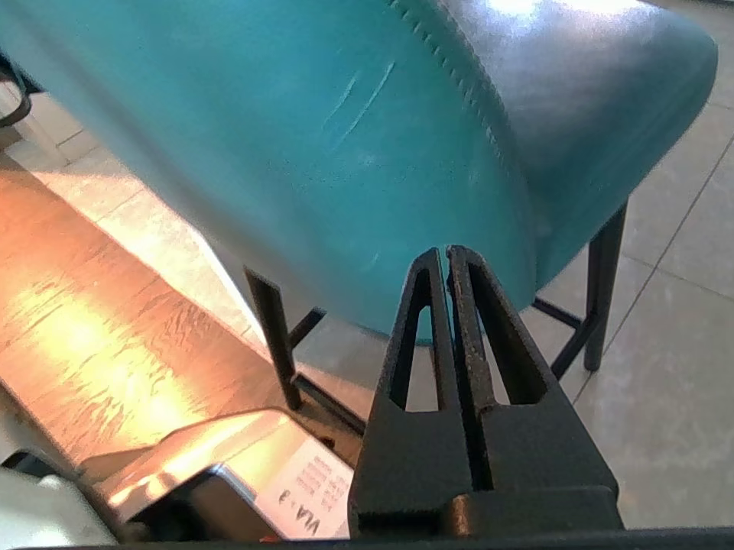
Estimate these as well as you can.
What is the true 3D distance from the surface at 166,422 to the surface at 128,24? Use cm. 91.7
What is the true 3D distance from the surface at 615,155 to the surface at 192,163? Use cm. 26.8
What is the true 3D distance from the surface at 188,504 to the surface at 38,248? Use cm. 104.4
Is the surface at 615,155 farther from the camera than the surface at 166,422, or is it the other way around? surface at 166,422
